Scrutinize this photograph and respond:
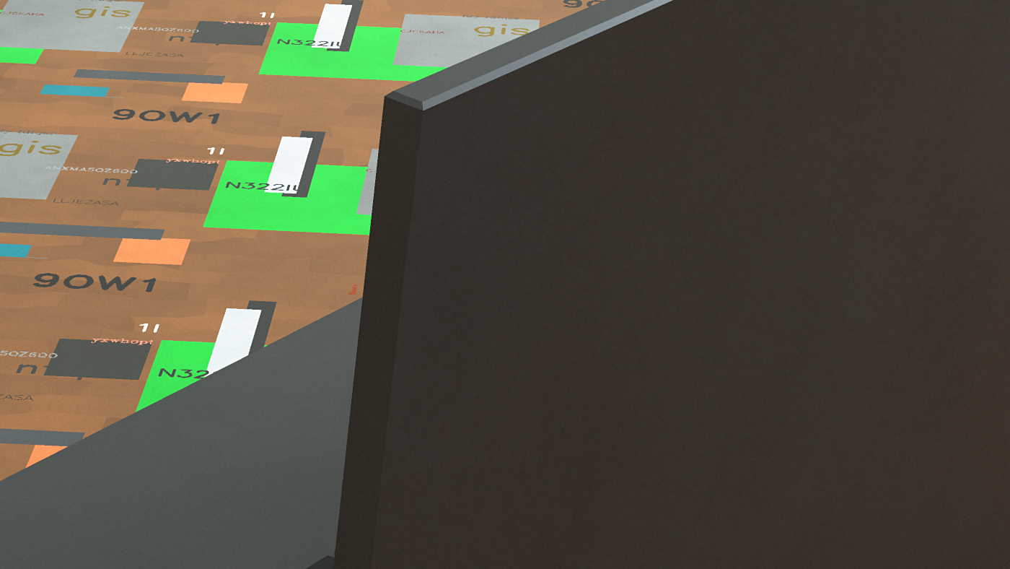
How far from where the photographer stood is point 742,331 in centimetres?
66.9

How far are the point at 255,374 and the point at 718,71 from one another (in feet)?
1.201

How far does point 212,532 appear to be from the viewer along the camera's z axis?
0.861 meters

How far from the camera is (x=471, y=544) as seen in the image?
0.598 m

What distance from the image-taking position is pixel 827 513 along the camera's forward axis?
744 millimetres

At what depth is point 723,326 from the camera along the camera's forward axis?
660mm

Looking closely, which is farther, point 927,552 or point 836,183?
point 927,552

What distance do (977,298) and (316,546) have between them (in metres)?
0.194

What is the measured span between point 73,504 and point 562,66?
349mm

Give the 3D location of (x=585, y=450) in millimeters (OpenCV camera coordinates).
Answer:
(16, 33, 625)

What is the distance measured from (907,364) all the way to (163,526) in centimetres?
22.1

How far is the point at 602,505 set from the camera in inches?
25.20

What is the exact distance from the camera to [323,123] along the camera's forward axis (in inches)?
47.33

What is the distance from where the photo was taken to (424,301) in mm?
552

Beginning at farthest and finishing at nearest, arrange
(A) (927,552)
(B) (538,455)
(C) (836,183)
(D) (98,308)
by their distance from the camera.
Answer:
(D) (98,308) → (A) (927,552) → (C) (836,183) → (B) (538,455)

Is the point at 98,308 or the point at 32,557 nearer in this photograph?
the point at 32,557

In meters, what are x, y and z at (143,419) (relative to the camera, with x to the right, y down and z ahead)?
(-0.105, 0.039, 0.926)

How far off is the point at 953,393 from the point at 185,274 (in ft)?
1.148

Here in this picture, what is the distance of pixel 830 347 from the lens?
71.2cm

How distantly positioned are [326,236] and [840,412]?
0.394 metres

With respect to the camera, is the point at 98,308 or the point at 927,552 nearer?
the point at 927,552

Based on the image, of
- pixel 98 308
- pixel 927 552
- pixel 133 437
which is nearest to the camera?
pixel 927 552

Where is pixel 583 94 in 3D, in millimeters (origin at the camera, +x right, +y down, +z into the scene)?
(14, -34, 575)
